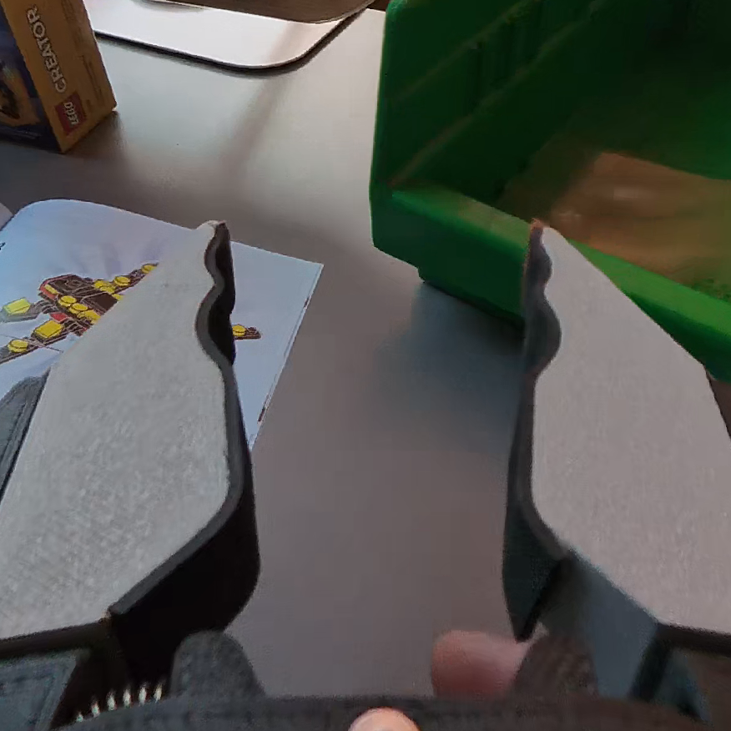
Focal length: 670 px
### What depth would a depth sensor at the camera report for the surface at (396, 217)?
20.7 centimeters, roughly.

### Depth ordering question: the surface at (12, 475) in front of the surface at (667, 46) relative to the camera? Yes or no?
Yes

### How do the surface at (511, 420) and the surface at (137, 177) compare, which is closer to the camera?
The surface at (511, 420), by the look of it.

